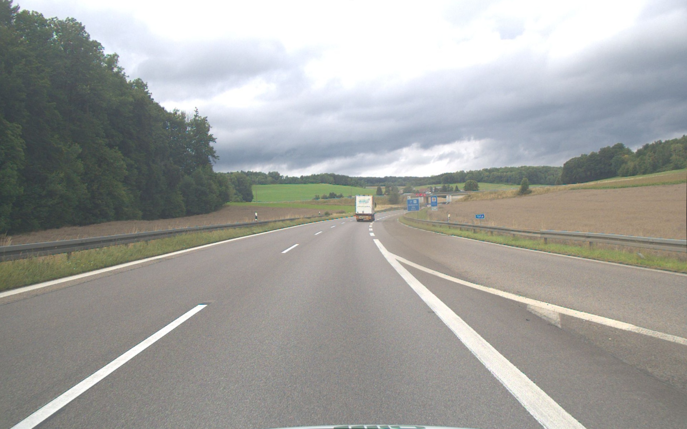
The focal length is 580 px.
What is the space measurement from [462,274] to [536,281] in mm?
1961

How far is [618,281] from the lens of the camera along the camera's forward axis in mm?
13113

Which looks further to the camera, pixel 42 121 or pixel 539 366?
pixel 42 121

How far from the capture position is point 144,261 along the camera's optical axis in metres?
17.3

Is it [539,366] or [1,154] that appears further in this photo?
[1,154]

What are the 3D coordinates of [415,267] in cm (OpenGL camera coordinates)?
(189, -152, -1640)

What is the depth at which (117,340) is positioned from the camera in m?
6.86

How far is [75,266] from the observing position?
14161 mm

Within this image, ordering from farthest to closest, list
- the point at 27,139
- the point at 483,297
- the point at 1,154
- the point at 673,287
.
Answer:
the point at 27,139, the point at 1,154, the point at 673,287, the point at 483,297

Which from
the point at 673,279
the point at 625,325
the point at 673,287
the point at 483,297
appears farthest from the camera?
the point at 673,279

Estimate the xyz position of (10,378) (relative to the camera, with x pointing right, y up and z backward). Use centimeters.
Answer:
(-314, -148, -535)

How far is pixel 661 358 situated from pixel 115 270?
13041 millimetres

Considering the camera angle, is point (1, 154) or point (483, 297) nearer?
point (483, 297)

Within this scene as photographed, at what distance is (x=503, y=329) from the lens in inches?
303

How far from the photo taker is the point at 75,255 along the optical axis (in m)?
15.3

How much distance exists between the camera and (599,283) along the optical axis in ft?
41.6

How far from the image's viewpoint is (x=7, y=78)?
231ft

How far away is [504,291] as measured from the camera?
37.4ft

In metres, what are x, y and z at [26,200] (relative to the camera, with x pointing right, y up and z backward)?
(-42.27, 1.40, -75.69)

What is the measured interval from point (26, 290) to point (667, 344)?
10805 millimetres

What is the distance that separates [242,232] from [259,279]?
23336 mm

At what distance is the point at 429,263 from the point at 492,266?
1936 millimetres

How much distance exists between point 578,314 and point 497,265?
846cm
